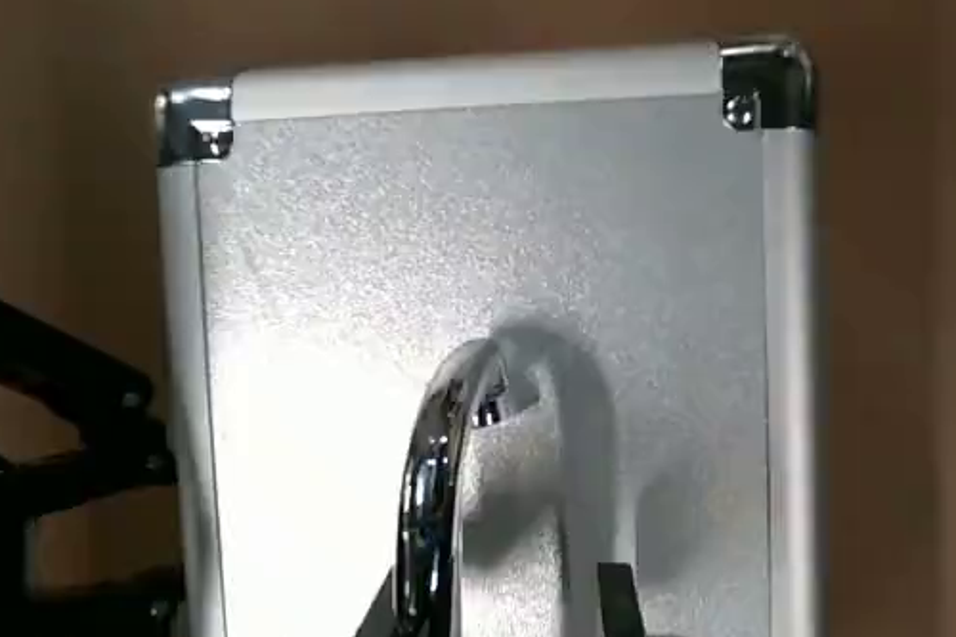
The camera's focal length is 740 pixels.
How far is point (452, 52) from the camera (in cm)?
32.4
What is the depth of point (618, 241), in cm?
17.1
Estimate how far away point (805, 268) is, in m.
0.170
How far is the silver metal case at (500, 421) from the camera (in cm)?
17.9
